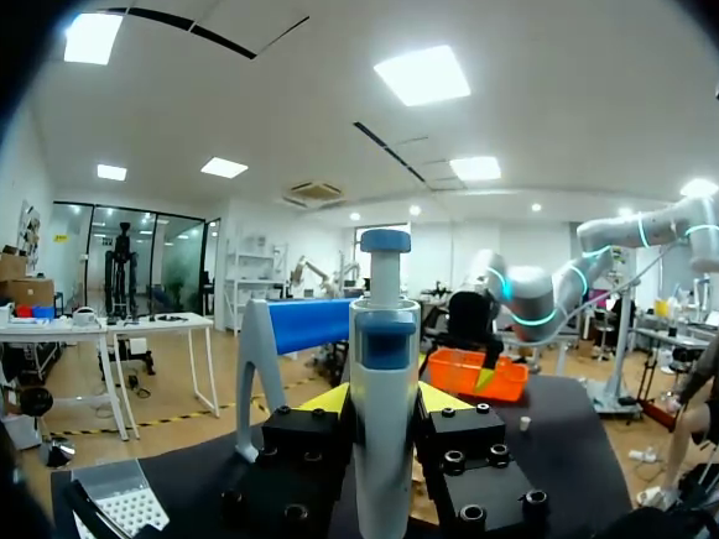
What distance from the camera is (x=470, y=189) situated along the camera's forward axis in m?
3.757

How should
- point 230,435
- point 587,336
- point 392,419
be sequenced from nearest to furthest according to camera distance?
point 392,419 → point 230,435 → point 587,336

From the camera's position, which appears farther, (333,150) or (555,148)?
(333,150)

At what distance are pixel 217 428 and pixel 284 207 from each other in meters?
4.722

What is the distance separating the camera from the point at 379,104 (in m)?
2.035

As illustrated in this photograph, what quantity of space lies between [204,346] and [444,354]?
368.8 centimetres

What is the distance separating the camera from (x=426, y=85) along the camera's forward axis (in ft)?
5.364

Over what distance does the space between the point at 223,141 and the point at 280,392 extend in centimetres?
323.3

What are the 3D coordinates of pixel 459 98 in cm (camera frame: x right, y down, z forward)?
(80.9, -148.7, 177.7)

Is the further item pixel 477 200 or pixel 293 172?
pixel 477 200

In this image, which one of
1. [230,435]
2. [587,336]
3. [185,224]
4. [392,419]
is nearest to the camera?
[392,419]

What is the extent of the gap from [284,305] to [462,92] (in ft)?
7.063

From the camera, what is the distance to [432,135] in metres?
2.463

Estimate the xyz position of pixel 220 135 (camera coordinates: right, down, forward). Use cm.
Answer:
(-160.8, -154.9, 242.4)

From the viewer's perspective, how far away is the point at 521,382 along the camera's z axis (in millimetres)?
537

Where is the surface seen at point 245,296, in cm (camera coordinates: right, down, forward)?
(-208.5, 45.7, 447.2)

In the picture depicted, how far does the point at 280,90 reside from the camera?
5.945ft

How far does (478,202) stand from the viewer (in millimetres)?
4174

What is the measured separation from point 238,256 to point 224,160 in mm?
1836

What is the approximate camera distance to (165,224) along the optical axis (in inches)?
175.73

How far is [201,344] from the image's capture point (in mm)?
3371

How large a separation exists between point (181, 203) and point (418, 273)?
5662 mm

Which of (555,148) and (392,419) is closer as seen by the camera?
(392,419)
